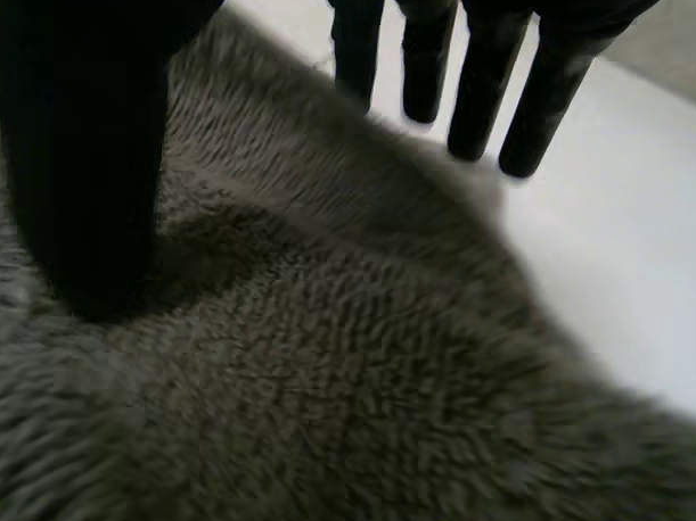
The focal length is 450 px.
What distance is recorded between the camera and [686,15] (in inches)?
20.13

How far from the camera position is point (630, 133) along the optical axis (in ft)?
1.356

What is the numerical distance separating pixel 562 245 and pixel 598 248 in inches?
1.02

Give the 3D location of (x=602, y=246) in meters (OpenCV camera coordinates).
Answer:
(0.181, -0.010, 0.321)

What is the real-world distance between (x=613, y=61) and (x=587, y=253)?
41.1cm

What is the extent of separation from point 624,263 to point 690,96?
0.348 metres

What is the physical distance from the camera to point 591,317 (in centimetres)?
28.8

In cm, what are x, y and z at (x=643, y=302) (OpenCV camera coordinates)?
(19.4, 2.7, 29.6)

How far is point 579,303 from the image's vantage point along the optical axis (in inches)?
11.57

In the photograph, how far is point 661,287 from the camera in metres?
0.303

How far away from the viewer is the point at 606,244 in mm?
323

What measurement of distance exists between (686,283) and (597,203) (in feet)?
0.269

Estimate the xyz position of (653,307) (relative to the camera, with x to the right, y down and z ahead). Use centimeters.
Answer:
(20.0, 3.1, 29.4)

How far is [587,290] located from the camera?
30.0 cm

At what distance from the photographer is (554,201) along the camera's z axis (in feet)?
1.134

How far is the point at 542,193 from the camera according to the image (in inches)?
13.80
